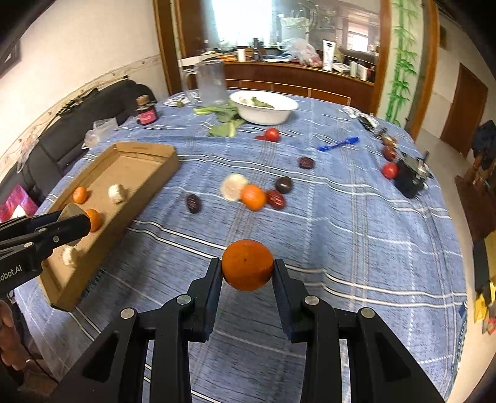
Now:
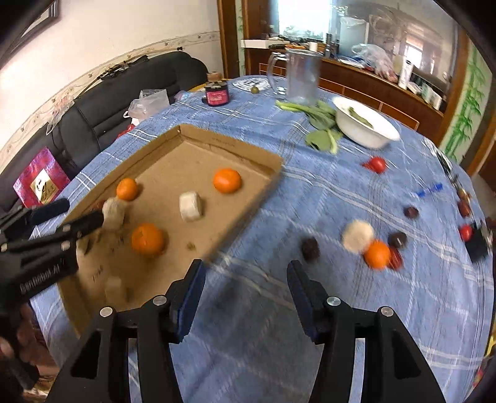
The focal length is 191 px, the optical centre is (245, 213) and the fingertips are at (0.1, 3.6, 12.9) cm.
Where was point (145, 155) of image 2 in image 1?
[92, 169]
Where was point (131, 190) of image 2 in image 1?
[83, 194]
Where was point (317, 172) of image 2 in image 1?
[211, 153]
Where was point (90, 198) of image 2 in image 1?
[55, 207]
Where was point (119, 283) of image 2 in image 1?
[70, 254]
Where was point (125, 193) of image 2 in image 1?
[79, 197]
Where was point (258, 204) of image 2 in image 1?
[161, 183]
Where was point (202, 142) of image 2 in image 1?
[130, 152]
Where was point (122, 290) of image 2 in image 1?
[74, 259]
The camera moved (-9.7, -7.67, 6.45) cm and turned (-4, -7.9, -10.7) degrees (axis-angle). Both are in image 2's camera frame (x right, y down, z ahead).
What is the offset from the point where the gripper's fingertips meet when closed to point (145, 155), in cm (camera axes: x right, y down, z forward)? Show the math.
Match in image 1: (92, 169)
Lens distortion: too large to triangulate
Estimated depth ≈ 27.0 cm
Right of the camera ≈ -16.3 cm
Down from the camera ≈ -9.5 cm
From the fingertips = (right, down, depth) - fingertips = (-16.3, -9.5, 27.0) - (0.1, 3.6, 12.9) = (-16.4, -13.1, 14.1) cm
Would the fingertips close on that exact spot? no
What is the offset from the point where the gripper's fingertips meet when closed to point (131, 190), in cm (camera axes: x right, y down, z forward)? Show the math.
Match in image 1: (83, 194)
Lens distortion: too large to triangulate
Estimated depth ≈ 22.8 cm
Right of the camera ≈ -15.7 cm
Down from the camera ≈ -3.2 cm
From the fingertips = (right, down, depth) - fingertips = (-15.7, -3.2, 22.8) - (0.1, 3.6, 12.9) = (-15.8, -6.8, 9.9) cm
Would the fingertips close on that exact spot? no
